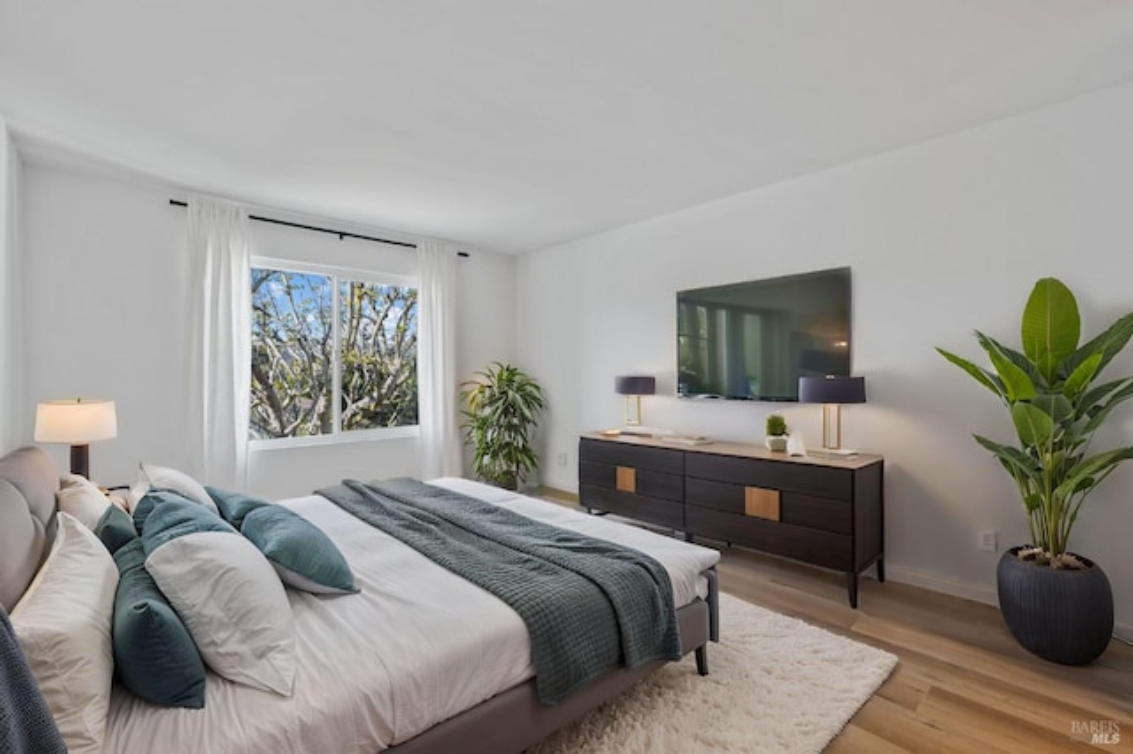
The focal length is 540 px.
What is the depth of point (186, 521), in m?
1.696
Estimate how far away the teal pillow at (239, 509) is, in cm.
220.8
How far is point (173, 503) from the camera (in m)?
1.873
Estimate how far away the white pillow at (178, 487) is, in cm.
227.9
